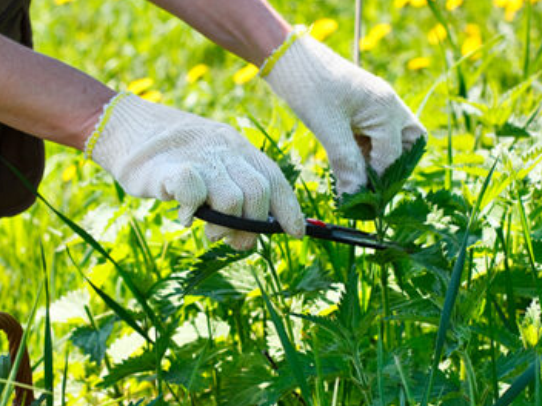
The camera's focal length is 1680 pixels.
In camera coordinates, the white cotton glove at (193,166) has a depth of 139.0 cm.
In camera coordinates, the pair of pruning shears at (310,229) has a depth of 143.1 cm.
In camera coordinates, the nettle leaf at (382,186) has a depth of 144.6 cm.
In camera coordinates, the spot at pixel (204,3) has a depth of 163.7 cm.
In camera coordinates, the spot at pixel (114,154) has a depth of 144.8 cm.
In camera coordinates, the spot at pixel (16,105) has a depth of 143.6 cm.
